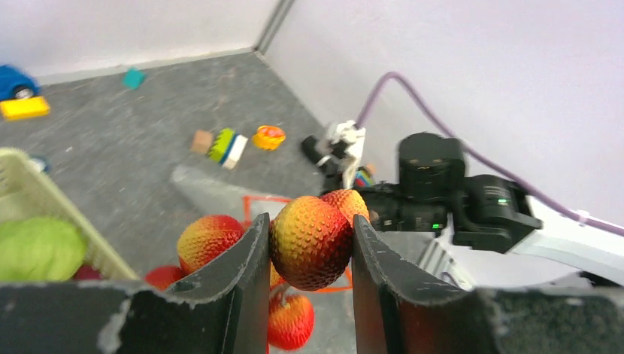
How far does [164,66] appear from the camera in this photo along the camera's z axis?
0.688 m

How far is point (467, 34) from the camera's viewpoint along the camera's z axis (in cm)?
65.1

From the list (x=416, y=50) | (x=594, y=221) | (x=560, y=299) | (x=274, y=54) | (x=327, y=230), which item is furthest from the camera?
(x=274, y=54)

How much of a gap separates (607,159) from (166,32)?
89.5 cm

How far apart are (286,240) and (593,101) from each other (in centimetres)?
71.8

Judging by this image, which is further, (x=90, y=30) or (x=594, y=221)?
(x=90, y=30)

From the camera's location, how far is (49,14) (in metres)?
0.480

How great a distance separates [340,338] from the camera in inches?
22.51

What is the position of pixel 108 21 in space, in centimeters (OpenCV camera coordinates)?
(-34.4, -26.3, 55.2)

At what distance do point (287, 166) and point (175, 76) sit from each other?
304mm

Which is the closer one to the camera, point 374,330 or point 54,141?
point 374,330

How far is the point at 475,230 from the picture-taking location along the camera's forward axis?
343mm

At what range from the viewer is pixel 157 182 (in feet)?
1.783

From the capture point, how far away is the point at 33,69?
52.5 cm

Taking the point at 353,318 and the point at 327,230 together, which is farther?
the point at 353,318

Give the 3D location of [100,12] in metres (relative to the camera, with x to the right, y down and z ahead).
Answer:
(-0.343, -0.267, 0.530)

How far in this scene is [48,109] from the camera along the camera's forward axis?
0.507m

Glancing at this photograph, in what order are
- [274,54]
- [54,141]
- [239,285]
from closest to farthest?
1. [239,285]
2. [54,141]
3. [274,54]

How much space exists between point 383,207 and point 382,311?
0.314 metres

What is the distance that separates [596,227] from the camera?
1.187 ft

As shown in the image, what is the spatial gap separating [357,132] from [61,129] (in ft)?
1.536

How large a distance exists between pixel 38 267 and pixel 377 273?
38.8 centimetres

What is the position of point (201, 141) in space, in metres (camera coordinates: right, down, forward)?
(-0.204, -0.066, 0.602)
